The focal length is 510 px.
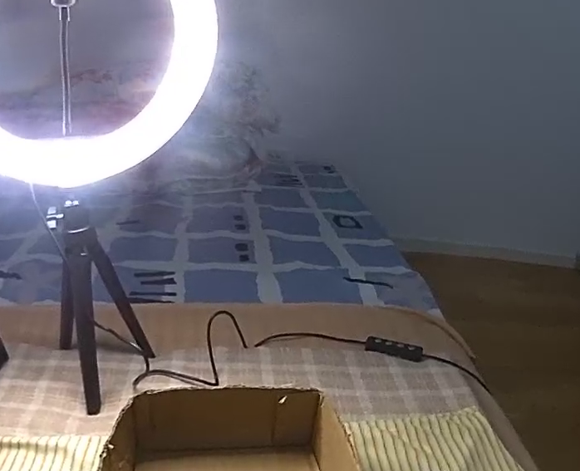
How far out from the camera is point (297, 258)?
88.6 centimetres

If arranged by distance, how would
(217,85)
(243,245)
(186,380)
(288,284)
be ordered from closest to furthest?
(186,380)
(288,284)
(243,245)
(217,85)

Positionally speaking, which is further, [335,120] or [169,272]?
[335,120]

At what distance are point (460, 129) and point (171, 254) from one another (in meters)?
1.263

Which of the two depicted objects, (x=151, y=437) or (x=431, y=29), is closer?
(x=151, y=437)

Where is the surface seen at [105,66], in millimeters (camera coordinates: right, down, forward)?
(-153, -151, 405)

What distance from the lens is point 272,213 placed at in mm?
1121

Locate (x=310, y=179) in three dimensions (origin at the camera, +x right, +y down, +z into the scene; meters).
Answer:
(0.058, -0.159, 1.454)

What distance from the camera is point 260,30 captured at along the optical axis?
1.563m

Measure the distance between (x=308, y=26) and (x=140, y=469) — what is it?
1502mm

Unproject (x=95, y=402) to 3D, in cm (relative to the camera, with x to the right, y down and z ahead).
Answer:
(-19.1, 15.9, 45.6)

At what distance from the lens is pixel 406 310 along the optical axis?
0.712 meters

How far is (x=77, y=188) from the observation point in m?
0.451

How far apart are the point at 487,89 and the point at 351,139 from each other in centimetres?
53.7

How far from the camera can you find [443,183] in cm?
180.9

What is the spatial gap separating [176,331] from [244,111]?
0.689 meters

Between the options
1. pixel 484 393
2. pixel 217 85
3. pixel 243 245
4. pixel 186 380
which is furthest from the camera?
pixel 217 85

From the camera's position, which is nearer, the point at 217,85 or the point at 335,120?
the point at 217,85

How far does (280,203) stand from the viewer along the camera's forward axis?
3.960ft

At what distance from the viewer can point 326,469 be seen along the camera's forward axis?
37.6cm

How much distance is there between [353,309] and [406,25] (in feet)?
4.122

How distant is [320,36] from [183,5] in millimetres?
1298

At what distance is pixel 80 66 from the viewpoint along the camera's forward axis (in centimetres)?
40.1
